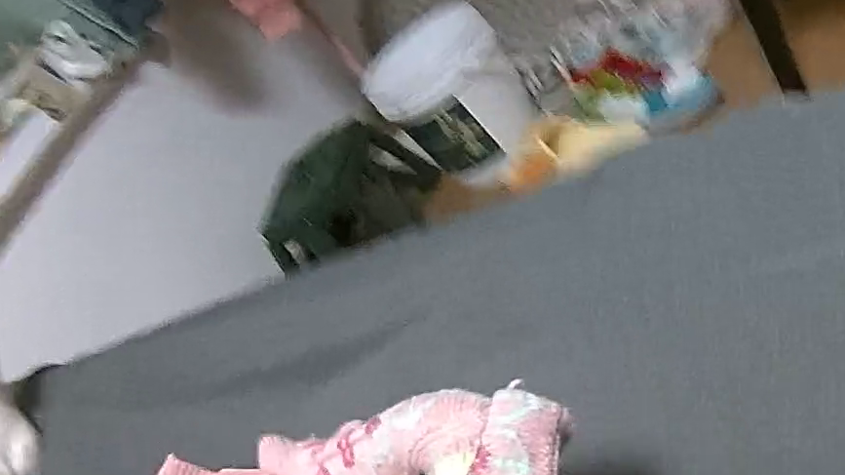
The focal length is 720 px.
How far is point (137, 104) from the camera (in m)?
1.19
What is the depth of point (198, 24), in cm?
129.7
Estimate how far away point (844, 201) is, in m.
0.19
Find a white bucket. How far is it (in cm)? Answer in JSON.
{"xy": [443, 79], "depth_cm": 112.2}
